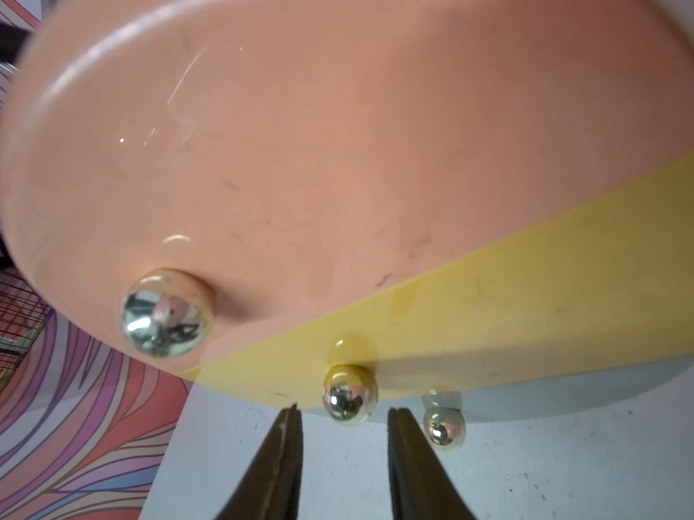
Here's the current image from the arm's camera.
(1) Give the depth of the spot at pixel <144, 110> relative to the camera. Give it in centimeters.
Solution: 4.6 centimeters.
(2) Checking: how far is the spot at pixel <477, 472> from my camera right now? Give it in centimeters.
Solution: 19.3 centimeters.
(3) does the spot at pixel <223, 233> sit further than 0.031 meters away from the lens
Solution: Yes.
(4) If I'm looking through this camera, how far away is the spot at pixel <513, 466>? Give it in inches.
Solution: 7.1 inches.
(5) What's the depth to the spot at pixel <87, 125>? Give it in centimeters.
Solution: 4.8 centimeters.
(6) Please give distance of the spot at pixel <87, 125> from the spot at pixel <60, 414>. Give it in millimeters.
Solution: 701 millimeters.
